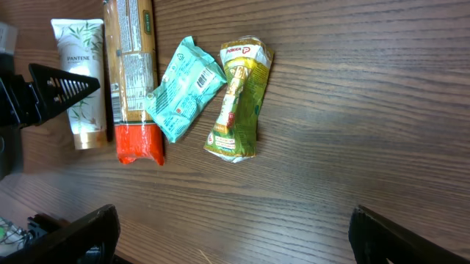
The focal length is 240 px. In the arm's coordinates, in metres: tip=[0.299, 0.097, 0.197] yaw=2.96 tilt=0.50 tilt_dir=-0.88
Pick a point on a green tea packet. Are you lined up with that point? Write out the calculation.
Green tea packet: at (245, 53)
Where the gripper would land: (301, 142)
Error right in the picture ~ -0.055 m
Error up in the picture ~ 0.098 m
Picture right, in the arm's axes = (cos(yaw), sin(yaw)) = (cos(2.96), sin(2.96)) = (-0.984, 0.181)
Picture up, in the arm's axes = (-sin(yaw), cos(yaw)) = (-0.181, -0.984)
Move = error right * picture right + error up * picture up = -0.055 * (-0.984, 0.181) + 0.098 * (-0.181, -0.984) = (0.036, -0.106) m
Target = tip + move = (0.299, 0.097) + (0.036, -0.106) = (0.335, -0.009) m
Distance to move = sqrt(0.036**2 + (-0.106)**2) = 0.112 m
Lined up (within 0.02 m)? 0.112 >= 0.02, so no
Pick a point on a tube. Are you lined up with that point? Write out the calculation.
Tube: at (78, 33)
Where the gripper would land: (301, 142)
Error right in the picture ~ -0.333 m
Error up in the picture ~ 0.154 m
Picture right, in the arm's axes = (cos(yaw), sin(yaw)) = (cos(2.96), sin(2.96)) = (-0.984, 0.181)
Picture up, in the arm's axes = (-sin(yaw), cos(yaw)) = (-0.181, -0.984)
Move = error right * picture right + error up * picture up = -0.333 * (-0.984, 0.181) + 0.154 * (-0.181, -0.984) = (0.300, -0.212) m
Target = tip + move = (0.299, 0.097) + (0.300, -0.212) = (0.599, -0.115) m
Distance to move = sqrt(0.300**2 + (-0.212)**2) = 0.367 m
Lined up (within 0.02 m)? 0.367 >= 0.02, so no
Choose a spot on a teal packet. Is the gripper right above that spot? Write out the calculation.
Teal packet: at (193, 80)
Where the gripper would land: (301, 142)
Error right in the picture ~ -0.134 m
Error up in the picture ~ 0.075 m
Picture right, in the arm's axes = (cos(yaw), sin(yaw)) = (cos(2.96), sin(2.96)) = (-0.984, 0.181)
Picture up, in the arm's axes = (-sin(yaw), cos(yaw)) = (-0.181, -0.984)
Move = error right * picture right + error up * picture up = -0.134 * (-0.984, 0.181) + 0.075 * (-0.181, -0.984) = (0.118, -0.098) m
Target = tip + move = (0.299, 0.097) + (0.118, -0.098) = (0.417, -0.001) m
Distance to move = sqrt(0.118**2 + (-0.098)**2) = 0.153 m
Lined up (within 0.02 m)? 0.153 >= 0.02, so no
